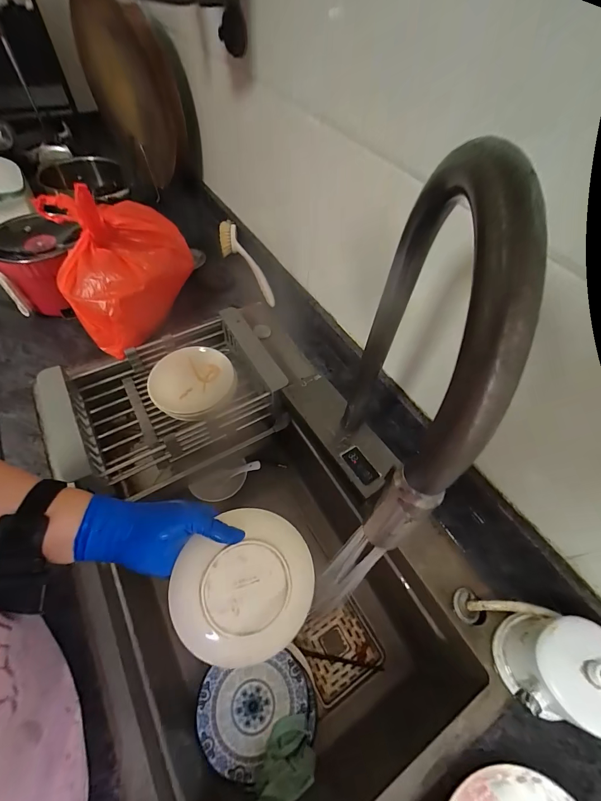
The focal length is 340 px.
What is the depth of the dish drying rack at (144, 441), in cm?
61.2
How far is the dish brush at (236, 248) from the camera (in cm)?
79.1
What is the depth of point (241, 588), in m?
0.345
